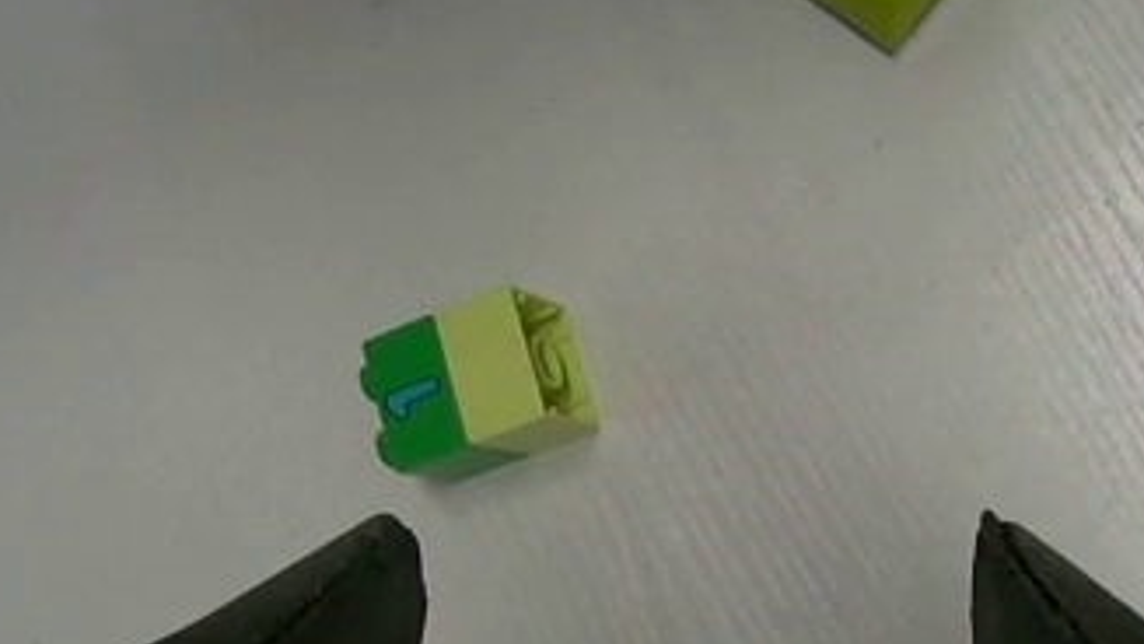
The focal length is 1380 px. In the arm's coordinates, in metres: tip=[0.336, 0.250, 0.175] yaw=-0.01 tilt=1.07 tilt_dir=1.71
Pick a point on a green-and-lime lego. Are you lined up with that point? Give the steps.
Green-and-lime lego: at (477, 386)
Going straight down, the gripper lands at: (910, 588)
Gap right in the image ≈ -0.090 m
Gap up in the image ≈ 0.042 m
Image right, in the arm's axes = (cos(yaw), sin(yaw)) = (cos(-0.01), sin(-0.01)) = (1.000, -0.010)
Image up, in the arm's axes = (-sin(yaw), cos(yaw)) = (0.010, 1.000)
Move = gap right · image right + gap up · image up = -0.090 · (1.000, -0.010) + 0.042 · (0.010, 1.000) = (-0.090, 0.043) m
Goal = tip + move = (0.336, 0.250) + (-0.090, 0.043) = (0.246, 0.293) m
Distance to move = √((-0.090)² + 0.043²) = 0.100 m
Lined up (within 0.02 m)? 0.100 ≥ 0.02, so no
